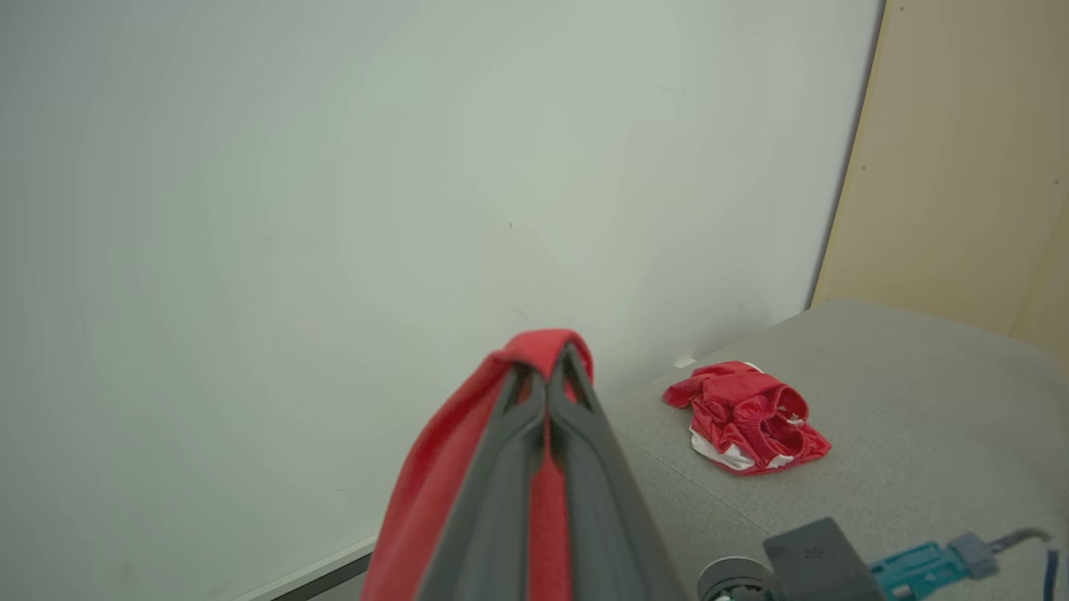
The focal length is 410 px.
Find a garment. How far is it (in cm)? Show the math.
Pixel: (752, 432)
Edges: (712, 365), (777, 470)
Size in pixels = √((777 - 712)² + (470 - 365)²) = 123 px
Actual size ≈ 16.4 cm
Depth = focal length · actual size / size in pixels = 410 · 16.4 / 123 = 54.7 cm
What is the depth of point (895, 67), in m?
1.121
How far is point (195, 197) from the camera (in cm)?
44.9
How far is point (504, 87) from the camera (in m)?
0.627
